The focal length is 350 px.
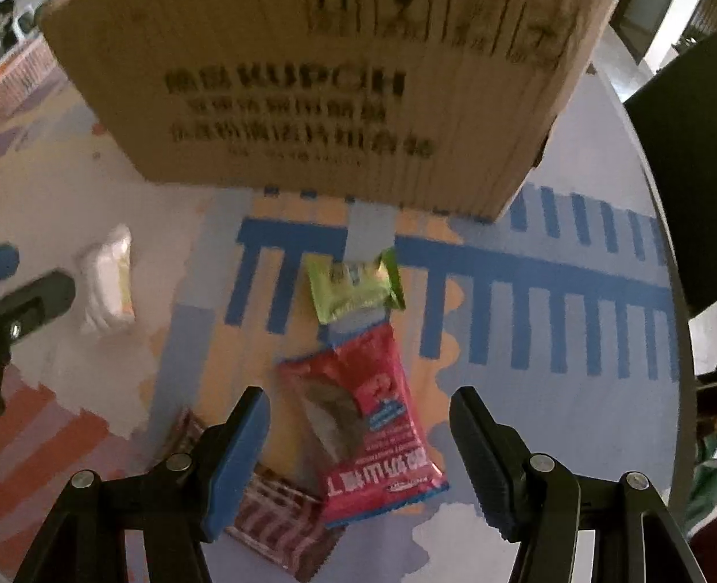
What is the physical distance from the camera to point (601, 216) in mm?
190

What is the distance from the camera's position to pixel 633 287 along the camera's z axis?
172mm

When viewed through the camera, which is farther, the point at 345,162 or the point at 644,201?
the point at 644,201

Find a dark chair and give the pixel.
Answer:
[716,160]

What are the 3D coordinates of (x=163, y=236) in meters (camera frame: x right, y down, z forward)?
(-0.120, -0.034, 0.192)

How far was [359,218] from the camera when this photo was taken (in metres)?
0.191

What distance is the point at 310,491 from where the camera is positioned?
0.139 metres

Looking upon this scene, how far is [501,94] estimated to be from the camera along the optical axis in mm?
103

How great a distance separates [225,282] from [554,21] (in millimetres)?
185

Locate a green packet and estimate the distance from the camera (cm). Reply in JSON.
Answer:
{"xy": [355, 284], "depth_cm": 16.2}

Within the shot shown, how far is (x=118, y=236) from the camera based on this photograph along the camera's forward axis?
0.172 metres

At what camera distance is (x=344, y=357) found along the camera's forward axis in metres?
0.154

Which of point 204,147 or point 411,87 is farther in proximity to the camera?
point 204,147

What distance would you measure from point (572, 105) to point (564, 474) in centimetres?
29.1

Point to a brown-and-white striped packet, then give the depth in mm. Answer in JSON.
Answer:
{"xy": [280, 522], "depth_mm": 129}

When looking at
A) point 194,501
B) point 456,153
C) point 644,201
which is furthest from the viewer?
point 644,201

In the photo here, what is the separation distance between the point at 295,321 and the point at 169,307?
0.242 feet

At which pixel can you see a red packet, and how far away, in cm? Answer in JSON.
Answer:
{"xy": [372, 419], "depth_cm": 13.9}

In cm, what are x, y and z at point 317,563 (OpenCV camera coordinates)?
(-1.9, 12.2, 12.4)

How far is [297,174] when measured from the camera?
0.179 m

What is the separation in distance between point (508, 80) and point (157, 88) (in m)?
0.144
